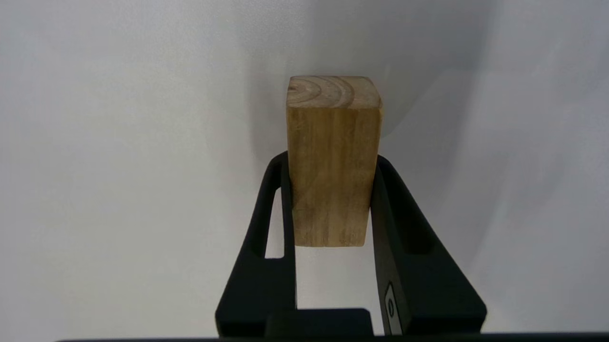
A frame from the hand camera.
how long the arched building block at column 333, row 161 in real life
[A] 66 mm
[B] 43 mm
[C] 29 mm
A
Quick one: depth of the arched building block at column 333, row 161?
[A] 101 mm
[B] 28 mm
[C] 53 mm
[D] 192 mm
A
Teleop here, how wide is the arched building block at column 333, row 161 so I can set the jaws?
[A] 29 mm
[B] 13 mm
A
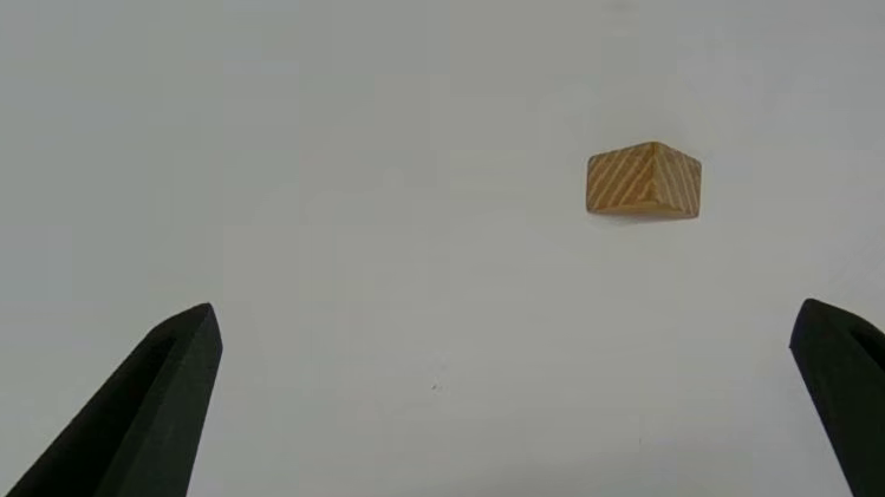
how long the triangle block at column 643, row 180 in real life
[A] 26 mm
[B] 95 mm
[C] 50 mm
C
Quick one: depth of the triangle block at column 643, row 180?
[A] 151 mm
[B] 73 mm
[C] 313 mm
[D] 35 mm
C
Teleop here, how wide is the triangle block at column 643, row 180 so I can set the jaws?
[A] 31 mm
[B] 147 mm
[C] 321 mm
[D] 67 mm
A
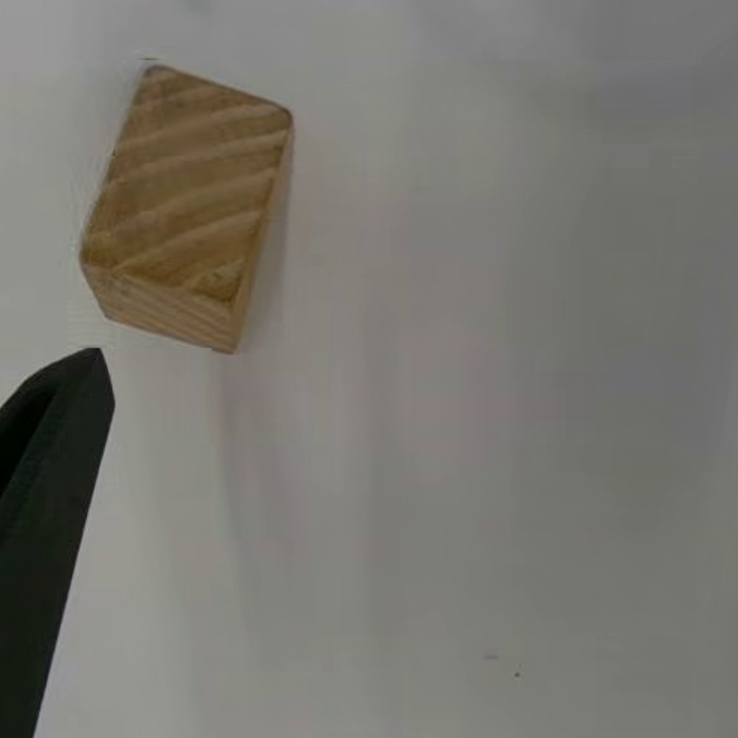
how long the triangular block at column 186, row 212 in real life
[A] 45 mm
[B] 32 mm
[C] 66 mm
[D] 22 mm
A
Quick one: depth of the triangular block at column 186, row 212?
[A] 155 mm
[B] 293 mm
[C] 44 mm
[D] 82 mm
A
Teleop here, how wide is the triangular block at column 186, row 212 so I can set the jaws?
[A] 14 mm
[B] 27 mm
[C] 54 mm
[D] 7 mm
B
